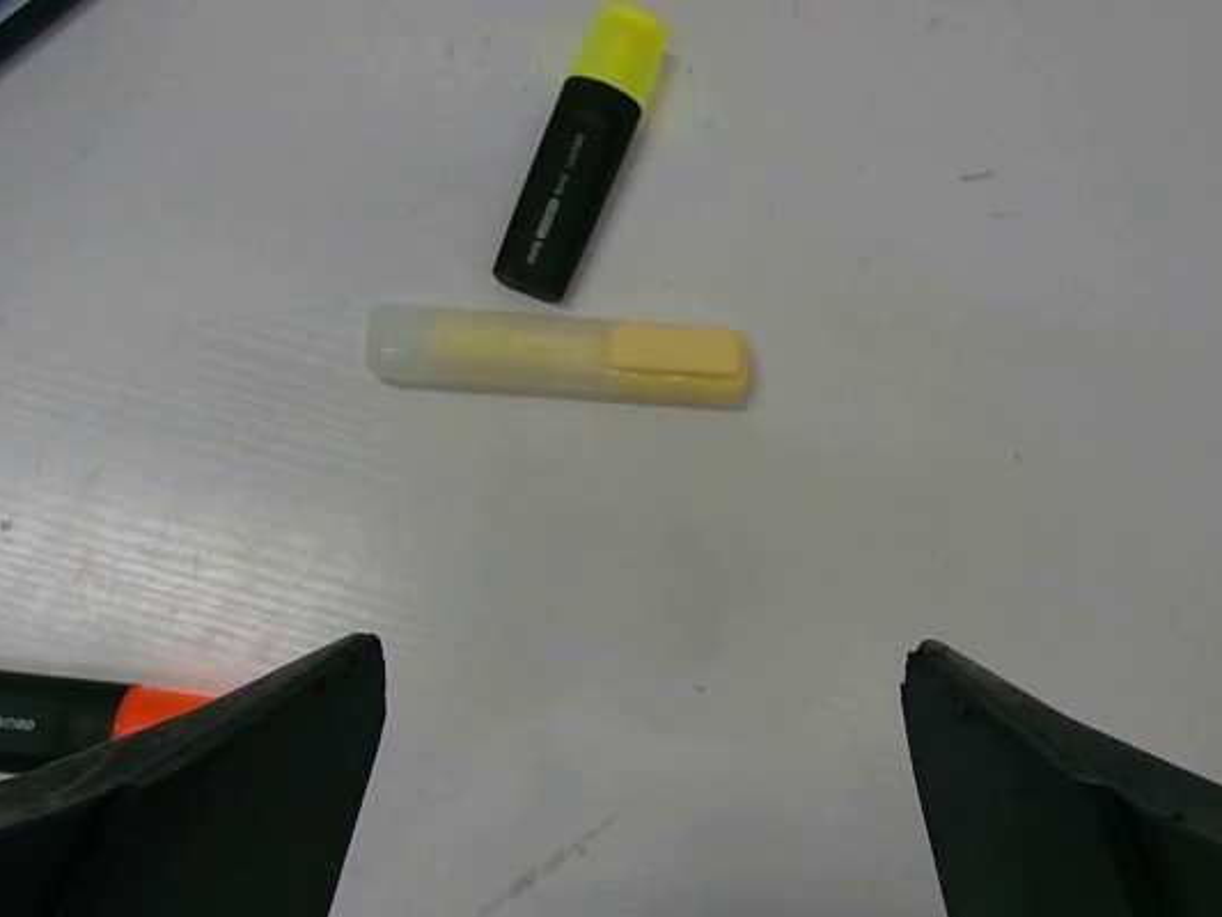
Input: What does the yellow-capped highlighter at (x=423, y=349) measure across in cm?
Output: 2.4 cm
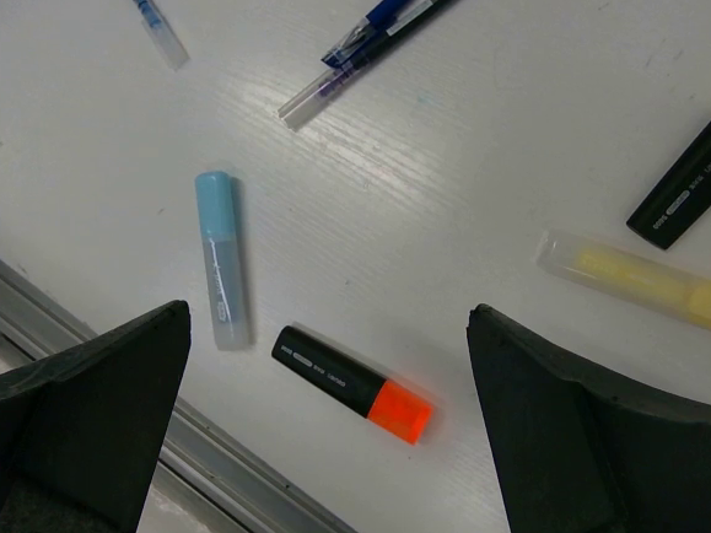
Input: What does the orange-capped highlighter at (x=380, y=399) measure across in cm?
Output: 2.6 cm
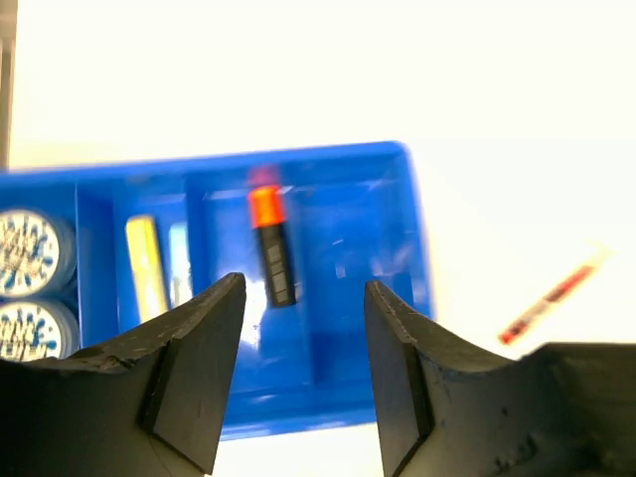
Input: What does the orange cap at (x=265, y=203) measure across in cm?
Output: 2.7 cm
